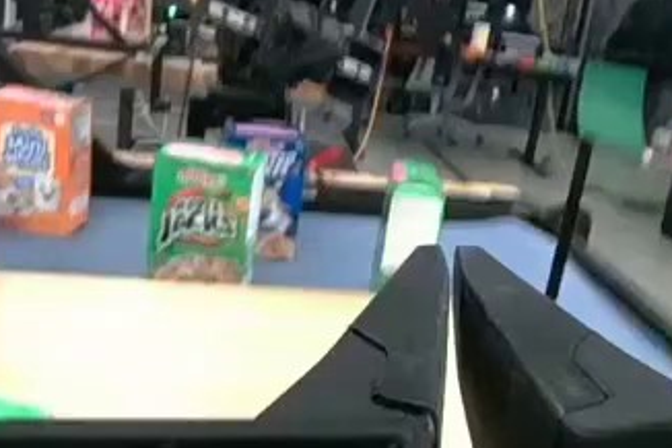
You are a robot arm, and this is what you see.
Quick one: lateral offset from the jaws to the green cereal box at (207, 184)? Use a full sentence.
The lateral shift required before the jaws line up with the green cereal box at (207, 184) is 0.149 m to the left.
How much reach is still needed along the approach axis to get level with the green cereal box at (207, 184)? Use a full sentence.
To be level with the green cereal box at (207, 184), the gripper must still advance 0.354 m.
